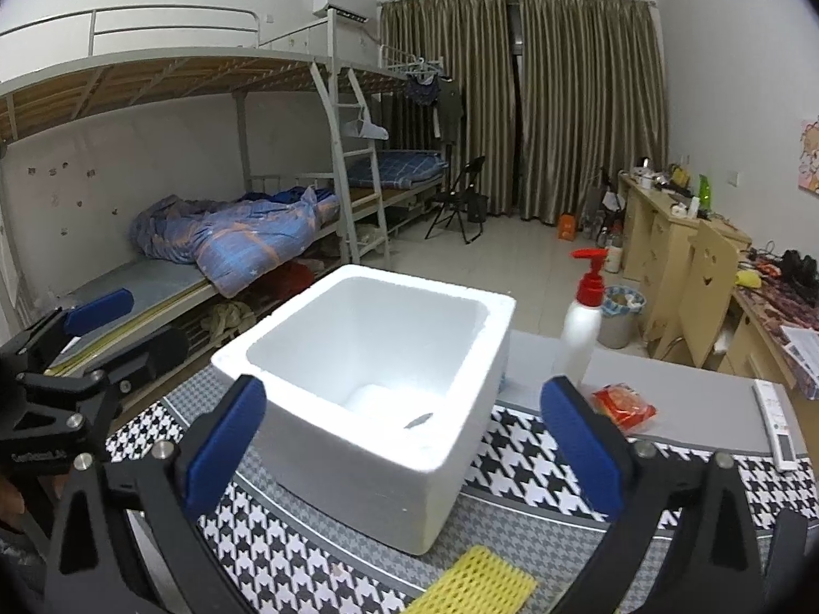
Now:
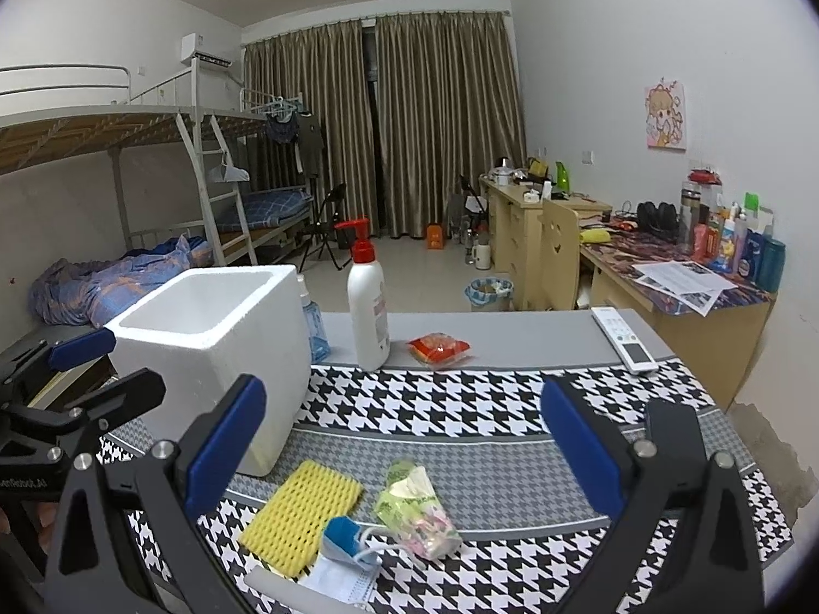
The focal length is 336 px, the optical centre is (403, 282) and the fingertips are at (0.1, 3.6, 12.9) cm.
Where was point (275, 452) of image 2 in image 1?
[438, 525]
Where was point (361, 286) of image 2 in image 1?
[586, 333]
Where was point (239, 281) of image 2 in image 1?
[425, 301]
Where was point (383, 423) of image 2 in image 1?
[563, 499]
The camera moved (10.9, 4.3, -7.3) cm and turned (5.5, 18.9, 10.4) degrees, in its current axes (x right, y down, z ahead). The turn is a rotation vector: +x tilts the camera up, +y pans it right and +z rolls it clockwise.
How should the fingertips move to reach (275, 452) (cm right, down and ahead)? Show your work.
In image 1: (438, 525)
Lens distortion: too large to triangulate
Depth: about 24.8 cm
Right of the camera: about -11.0 cm
Down from the camera: about 14.7 cm
Offset = (right, down, depth) - fingertips = (-11.0, 14.7, 24.8) - (0.1, 3.6, 12.9) = (-11.1, 11.1, 11.9) cm
If I closed now, would that point be between the fingertips? no
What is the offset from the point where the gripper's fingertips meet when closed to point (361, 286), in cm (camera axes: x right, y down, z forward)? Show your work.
In image 1: (586, 333)
Lens distortion: too large to triangulate
Depth: about 33.8 cm
Right of the camera = (x - centre x) * depth / focal length = (361 - 403) * 33.8 / 336 = -4.2 cm
Down from the camera = (y - centre y) * depth / focal length = (286 - 282) * 33.8 / 336 = 0.4 cm
Offset = (right, down, depth) - fingertips = (-4.2, 0.4, 33.8) - (0.1, 3.6, 12.9) = (-4.3, -3.2, 20.9) cm
If I closed now, would that point be between the fingertips? no
